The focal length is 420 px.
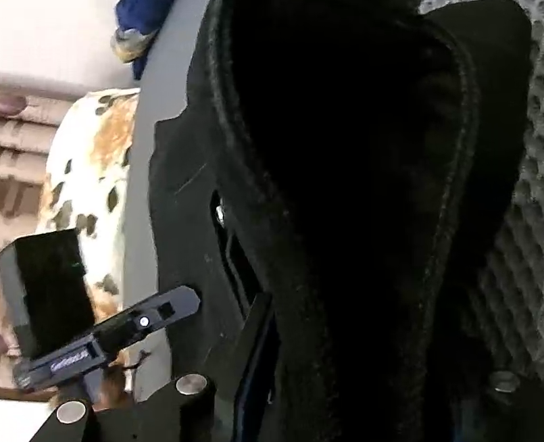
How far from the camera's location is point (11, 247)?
26.2 centimetres

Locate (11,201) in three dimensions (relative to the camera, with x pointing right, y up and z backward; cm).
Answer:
(-76.2, 4.3, -103.7)

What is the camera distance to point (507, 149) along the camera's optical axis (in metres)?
0.087

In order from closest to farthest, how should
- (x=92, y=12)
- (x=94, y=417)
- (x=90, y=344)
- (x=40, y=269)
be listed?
(x=94, y=417), (x=90, y=344), (x=40, y=269), (x=92, y=12)

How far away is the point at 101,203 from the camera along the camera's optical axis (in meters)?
0.810

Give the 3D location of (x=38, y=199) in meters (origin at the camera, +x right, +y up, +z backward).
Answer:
(-0.692, 0.052, -1.088)

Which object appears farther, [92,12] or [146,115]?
[92,12]

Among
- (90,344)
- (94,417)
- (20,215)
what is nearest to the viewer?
(94,417)

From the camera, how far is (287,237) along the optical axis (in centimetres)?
7.2

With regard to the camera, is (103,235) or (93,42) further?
(93,42)

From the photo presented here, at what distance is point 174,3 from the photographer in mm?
591

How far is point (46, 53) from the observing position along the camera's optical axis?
928 millimetres

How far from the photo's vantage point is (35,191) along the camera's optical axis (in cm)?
108.6

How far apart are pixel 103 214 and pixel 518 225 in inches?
32.28

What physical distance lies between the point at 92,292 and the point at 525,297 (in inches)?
32.13

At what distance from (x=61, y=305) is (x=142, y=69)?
0.623m

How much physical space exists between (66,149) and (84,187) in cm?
15.1

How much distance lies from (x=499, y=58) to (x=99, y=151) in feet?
2.945

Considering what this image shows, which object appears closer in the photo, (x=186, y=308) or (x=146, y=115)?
(x=186, y=308)

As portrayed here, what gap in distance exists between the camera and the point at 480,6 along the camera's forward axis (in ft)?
0.301

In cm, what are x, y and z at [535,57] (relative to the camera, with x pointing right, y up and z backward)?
(6.4, 4.0, -8.2)

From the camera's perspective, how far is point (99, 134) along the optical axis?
880 millimetres

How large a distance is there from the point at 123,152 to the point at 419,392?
2.758ft
